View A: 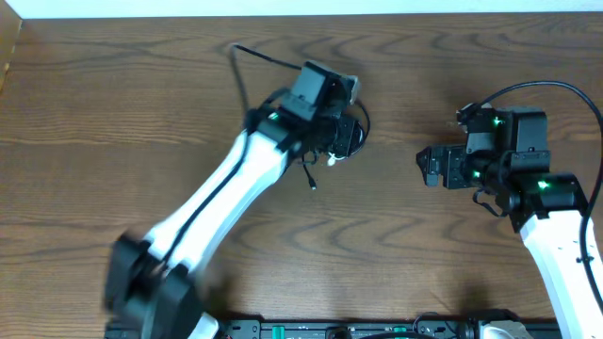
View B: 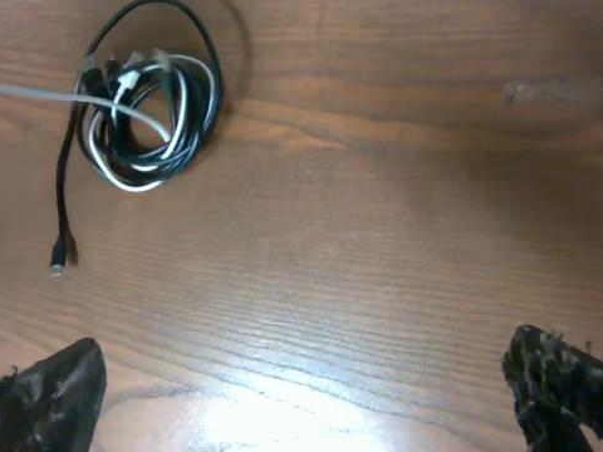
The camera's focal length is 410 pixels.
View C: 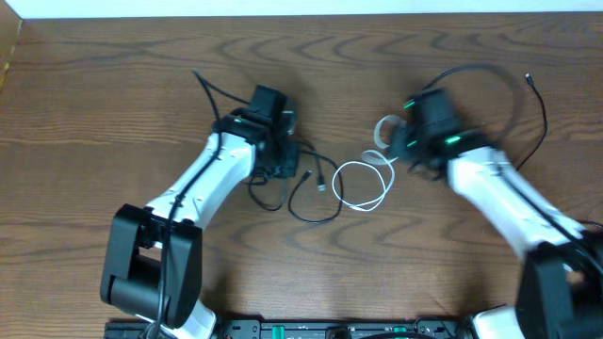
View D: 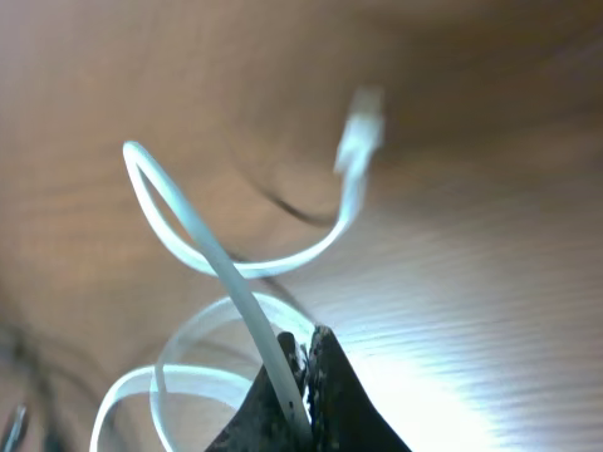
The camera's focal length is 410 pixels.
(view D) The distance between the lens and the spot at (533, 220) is 6 inches.
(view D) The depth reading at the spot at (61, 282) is 9 inches.
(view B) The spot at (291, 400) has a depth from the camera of 11 inches.
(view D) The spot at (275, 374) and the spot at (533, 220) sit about 5 inches from each other.
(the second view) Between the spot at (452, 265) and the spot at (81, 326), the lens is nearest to the spot at (452, 265).
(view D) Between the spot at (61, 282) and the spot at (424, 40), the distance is 9 inches.
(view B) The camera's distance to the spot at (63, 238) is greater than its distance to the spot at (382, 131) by 2 inches.
